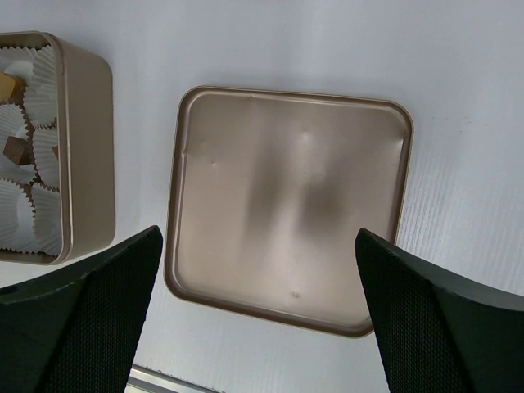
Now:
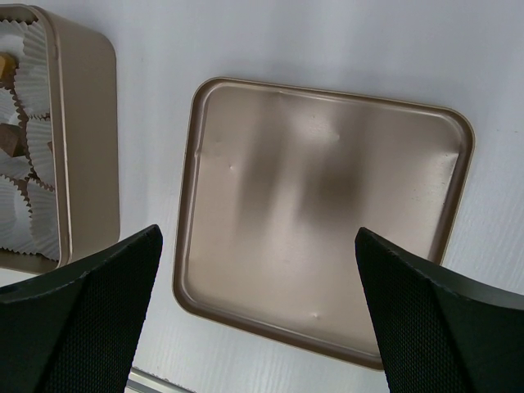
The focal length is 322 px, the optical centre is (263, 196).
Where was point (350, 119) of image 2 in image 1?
[313, 116]
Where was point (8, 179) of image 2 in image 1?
[14, 184]
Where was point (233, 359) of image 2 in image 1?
[223, 343]
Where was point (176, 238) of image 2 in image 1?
[166, 231]
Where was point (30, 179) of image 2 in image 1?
[34, 183]
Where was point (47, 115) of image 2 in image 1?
[52, 123]
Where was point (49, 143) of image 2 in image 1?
[54, 148]
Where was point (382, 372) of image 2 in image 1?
[358, 341]
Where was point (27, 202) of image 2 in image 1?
[31, 203]
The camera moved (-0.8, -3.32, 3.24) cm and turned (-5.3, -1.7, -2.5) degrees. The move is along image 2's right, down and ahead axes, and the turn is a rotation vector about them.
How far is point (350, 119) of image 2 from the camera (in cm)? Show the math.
In image 1: (313, 116)
Lens distortion: small
Corrected for the turn = (313, 116) rotated by (5.3, 1.7, 2.5) degrees = (329, 86)
Parallax in y = 86 - 119 = -33 px
Pixels from centre = 86 - 196 = -110 px
Depth = (focal length * move down - pixels from centre * move ahead) / parallax = (322 * (-3.32) - (-110) * 3.24) / (-33) = (-1069.04 - (-356.4)) / (-33) = -712.64 / (-33) = 21.6 cm
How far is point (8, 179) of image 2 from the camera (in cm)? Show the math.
In image 1: (14, 184)
Lens distortion: small
Corrected for the turn = (14, 184) rotated by (5.3, 1.7, 2.5) degrees = (28, 144)
Parallax in y = 144 - 179 = -35 px
Pixels from centre = 144 - 196 = -52 px
Depth = (focal length * move down - pixels from centre * move ahead) / parallax = (322 * (-3.32) - (-52) * 3.24) / (-35) = (-1069.04 - (-168.48)) / (-35) = -900.56 / (-35) = 25.7 cm
